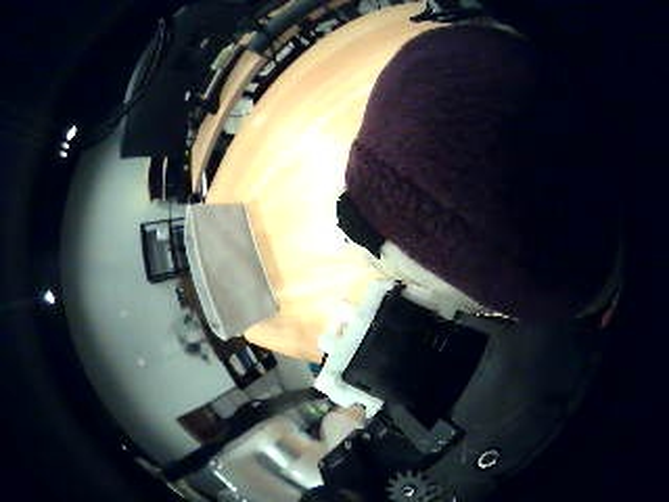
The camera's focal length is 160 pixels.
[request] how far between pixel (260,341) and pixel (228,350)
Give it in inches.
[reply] 81.0
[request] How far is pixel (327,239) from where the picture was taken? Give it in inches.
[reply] 10.7
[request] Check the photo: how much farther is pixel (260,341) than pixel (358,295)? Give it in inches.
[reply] 11.8
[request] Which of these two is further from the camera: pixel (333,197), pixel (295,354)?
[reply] pixel (295,354)
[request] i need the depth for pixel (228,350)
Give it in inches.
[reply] 69.8
